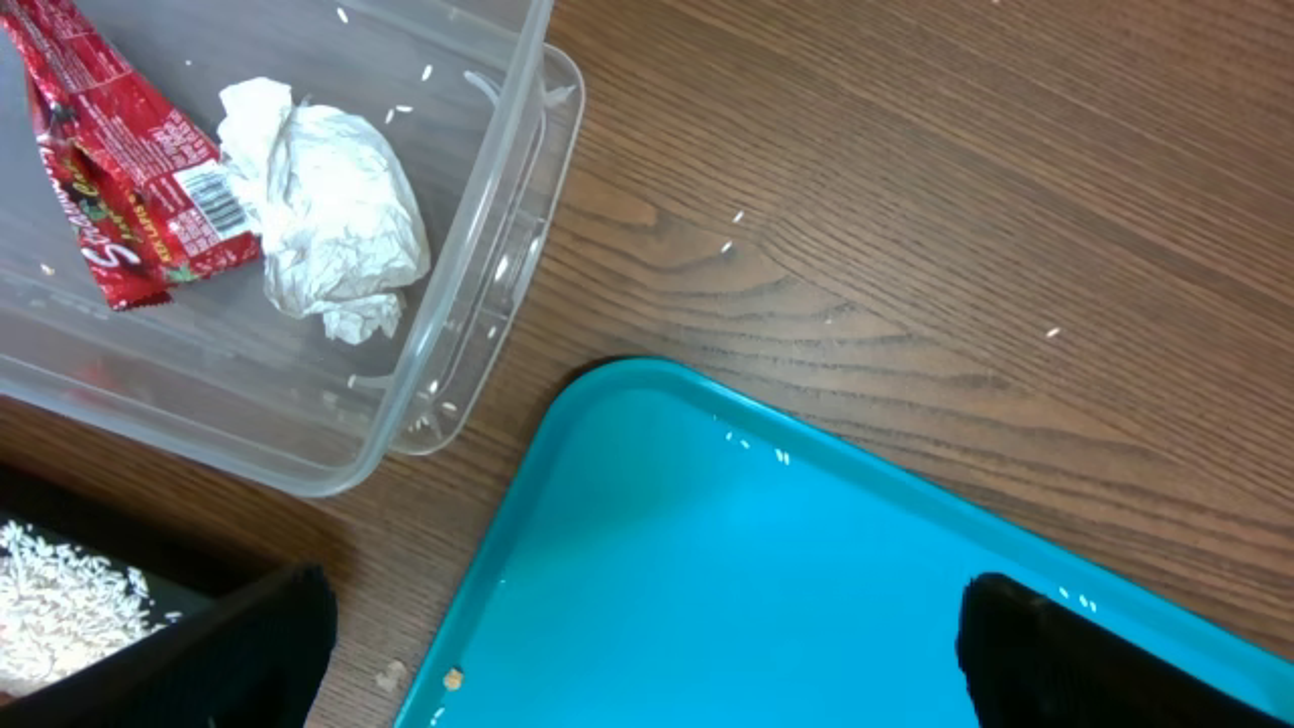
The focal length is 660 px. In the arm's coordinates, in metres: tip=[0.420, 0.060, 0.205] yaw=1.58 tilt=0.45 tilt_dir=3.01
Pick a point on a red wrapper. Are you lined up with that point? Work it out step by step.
Red wrapper: at (128, 154)
Spot straight below the gripper: (617, 433)
Error right in the picture ≈ -0.182 m
Error up in the picture ≈ 0.108 m
Picture right, in the arm's axes = (cos(yaw), sin(yaw)) = (cos(1.58), sin(1.58)) = (-0.009, 1.000)
Picture up, in the arm's axes = (-sin(yaw), cos(yaw)) = (-1.000, -0.009)
Move = error right × picture right + error up × picture up = -0.182 × (-0.009, 1.000) + 0.108 × (-1.000, -0.009) = (-0.106, -0.183) m
Goal = tip + move = (0.420, 0.060) + (-0.106, -0.183) = (0.314, -0.123) m
Length of the move = √((-0.106)² + (-0.183)²) = 0.211 m
Lined up (within 0.02 m)? 0.211 ≥ 0.02, so no
